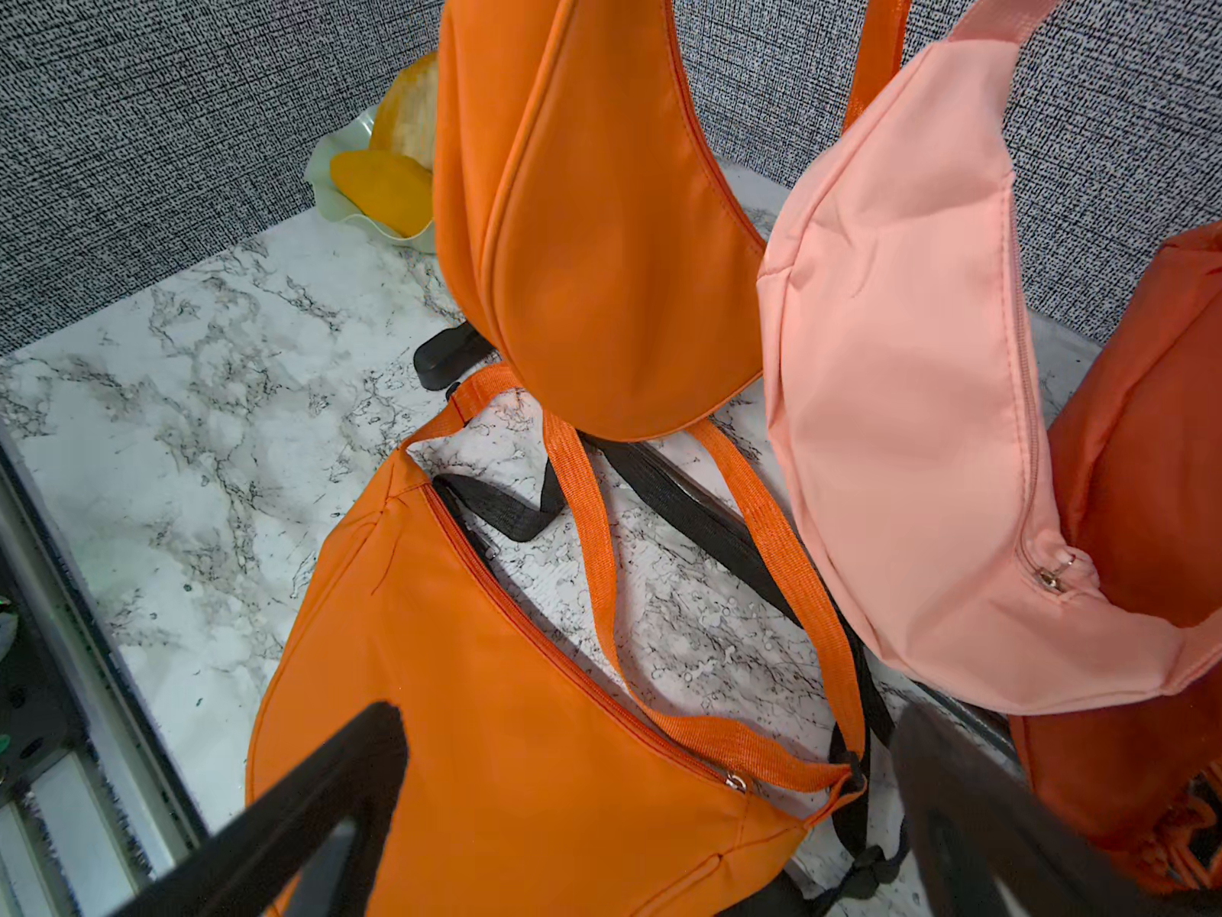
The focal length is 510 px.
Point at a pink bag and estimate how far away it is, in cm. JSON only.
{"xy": [897, 341], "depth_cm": 21.4}
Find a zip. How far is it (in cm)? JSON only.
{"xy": [663, 746], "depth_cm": 28.9}
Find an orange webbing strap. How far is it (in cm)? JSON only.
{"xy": [713, 737], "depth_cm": 30.0}
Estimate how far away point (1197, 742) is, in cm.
21.1
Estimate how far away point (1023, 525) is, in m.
0.225
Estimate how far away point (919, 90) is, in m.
0.184
